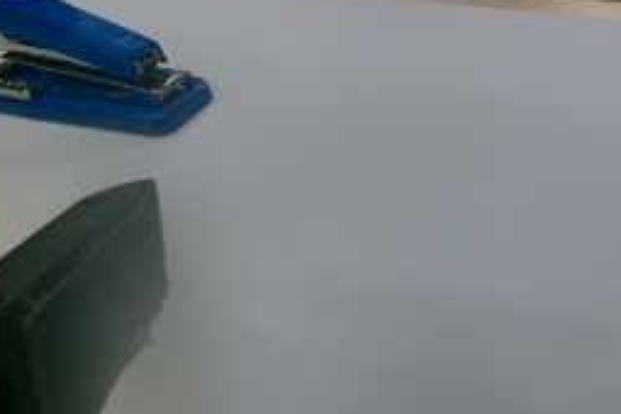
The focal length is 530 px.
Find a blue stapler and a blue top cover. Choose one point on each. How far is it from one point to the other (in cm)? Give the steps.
Blue stapler: at (79, 74), depth ≈ 28.2 cm
Blue top cover: at (32, 18), depth ≈ 27.3 cm
Gap in the image plane ≈ 3.4 cm
Depth gap = 28.2 - 27.3 = 0.9 cm
Straight-line distance = √(gap in the image plane² + depth gap²) = √(3.4² + 0.9²) = 3.5 cm
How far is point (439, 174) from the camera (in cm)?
23.8
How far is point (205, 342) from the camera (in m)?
0.171
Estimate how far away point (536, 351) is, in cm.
16.4
